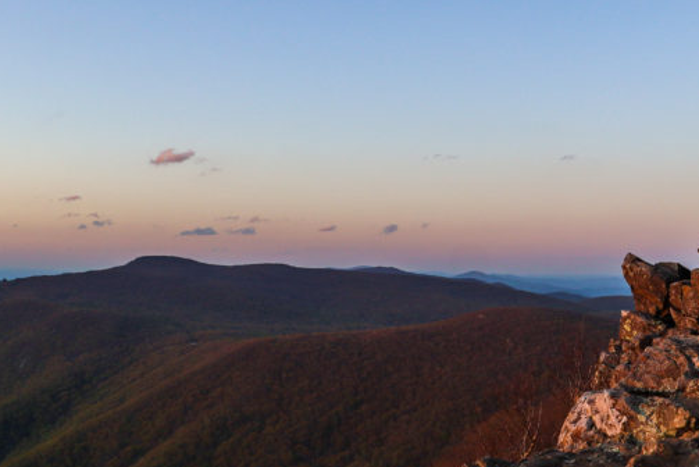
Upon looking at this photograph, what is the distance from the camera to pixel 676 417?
1815cm

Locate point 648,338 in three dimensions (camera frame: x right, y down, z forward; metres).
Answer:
(12.37, 4.28, 26.22)

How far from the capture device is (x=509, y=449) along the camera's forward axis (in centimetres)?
7485

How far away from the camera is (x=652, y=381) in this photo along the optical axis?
20.6 meters

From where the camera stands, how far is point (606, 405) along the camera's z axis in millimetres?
19572

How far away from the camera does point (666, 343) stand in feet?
72.4

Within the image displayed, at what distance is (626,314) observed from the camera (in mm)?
29827

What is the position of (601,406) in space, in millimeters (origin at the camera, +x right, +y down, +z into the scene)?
(7718, 5211, 19671)

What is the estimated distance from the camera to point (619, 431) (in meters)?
18.9

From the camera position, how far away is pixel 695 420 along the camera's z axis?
58.6ft

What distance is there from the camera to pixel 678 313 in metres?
27.1
